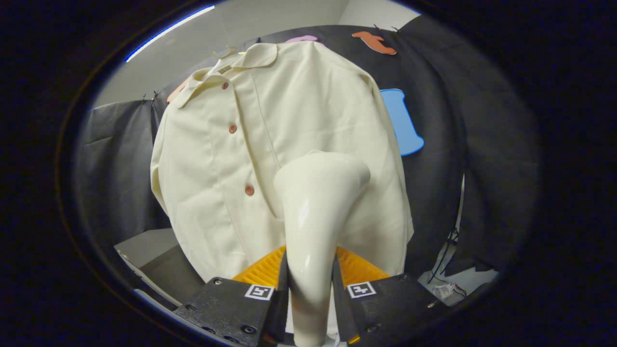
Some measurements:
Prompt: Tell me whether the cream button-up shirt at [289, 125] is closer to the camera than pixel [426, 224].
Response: Yes

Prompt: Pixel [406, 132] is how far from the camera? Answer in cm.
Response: 47.4 centimeters

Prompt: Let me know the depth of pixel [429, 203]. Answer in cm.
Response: 47.7 centimeters

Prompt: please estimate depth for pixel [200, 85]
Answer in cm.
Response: 16.7 centimeters

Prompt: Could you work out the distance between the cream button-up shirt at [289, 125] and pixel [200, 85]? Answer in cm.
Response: 19.7 centimeters

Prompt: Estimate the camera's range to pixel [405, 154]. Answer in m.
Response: 0.491 meters

